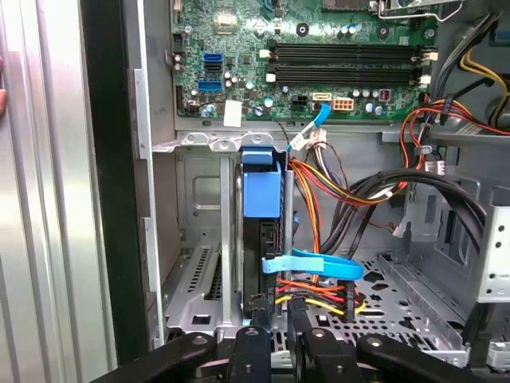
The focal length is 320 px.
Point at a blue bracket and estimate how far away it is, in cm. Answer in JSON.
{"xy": [339, 267], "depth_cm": 18.3}
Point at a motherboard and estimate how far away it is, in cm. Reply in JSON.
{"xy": [282, 57], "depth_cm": 29.4}
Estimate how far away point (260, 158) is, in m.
0.171
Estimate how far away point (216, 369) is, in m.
0.101
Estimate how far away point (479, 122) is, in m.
0.271
